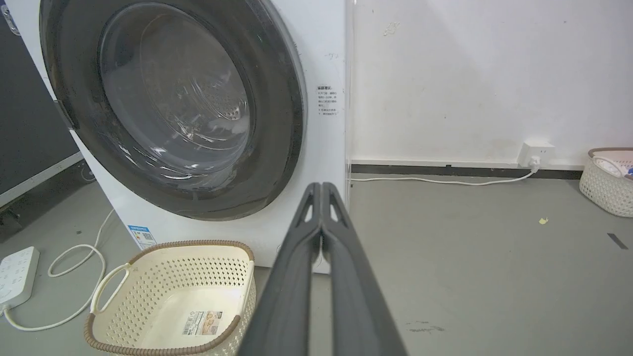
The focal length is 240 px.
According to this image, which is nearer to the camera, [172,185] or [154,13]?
[154,13]

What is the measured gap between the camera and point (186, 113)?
1.592 feet

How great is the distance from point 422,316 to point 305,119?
515mm

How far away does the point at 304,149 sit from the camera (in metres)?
0.435

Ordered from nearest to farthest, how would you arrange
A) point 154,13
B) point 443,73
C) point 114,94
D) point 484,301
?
point 154,13, point 114,94, point 484,301, point 443,73

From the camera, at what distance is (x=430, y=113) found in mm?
880

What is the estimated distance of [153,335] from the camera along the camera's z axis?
1.754ft

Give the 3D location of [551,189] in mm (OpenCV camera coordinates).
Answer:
(901, 46, 879)

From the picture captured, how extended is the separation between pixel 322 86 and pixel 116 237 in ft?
2.987

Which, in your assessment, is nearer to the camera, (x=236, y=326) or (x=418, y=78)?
(x=236, y=326)

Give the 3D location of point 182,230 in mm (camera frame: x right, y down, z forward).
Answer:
(-342, 140, 626)

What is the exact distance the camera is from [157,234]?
65.4 centimetres

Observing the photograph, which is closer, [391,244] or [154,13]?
[154,13]

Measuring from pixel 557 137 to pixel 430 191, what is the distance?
1.648 ft

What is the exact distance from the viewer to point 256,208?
0.473 meters

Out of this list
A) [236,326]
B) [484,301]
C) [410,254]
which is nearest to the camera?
[236,326]

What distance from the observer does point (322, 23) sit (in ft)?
1.077

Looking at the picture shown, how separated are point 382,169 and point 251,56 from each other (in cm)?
79.8

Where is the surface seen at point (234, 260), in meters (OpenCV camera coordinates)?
(-0.194, 0.203, 0.588)

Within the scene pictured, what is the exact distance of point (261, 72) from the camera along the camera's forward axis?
33.9 centimetres

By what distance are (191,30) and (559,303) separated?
0.952 meters

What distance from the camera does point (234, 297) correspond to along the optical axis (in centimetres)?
60.6

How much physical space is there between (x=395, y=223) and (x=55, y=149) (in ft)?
4.580
